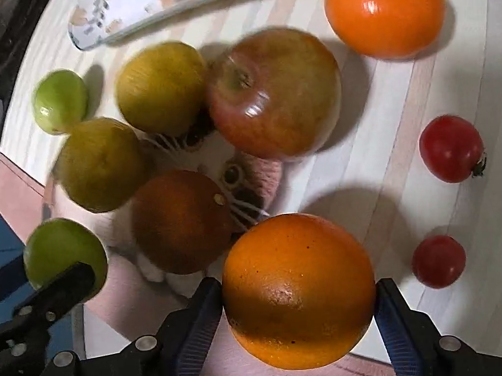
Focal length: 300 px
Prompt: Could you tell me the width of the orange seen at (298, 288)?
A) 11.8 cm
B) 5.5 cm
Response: B

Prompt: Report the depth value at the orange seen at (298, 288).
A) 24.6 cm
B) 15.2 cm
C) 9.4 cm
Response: C

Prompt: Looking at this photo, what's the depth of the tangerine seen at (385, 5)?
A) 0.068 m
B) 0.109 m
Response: B

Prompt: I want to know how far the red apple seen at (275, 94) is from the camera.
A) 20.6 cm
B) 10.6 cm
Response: B

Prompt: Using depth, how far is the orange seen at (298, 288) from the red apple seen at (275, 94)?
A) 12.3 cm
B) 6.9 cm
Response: B

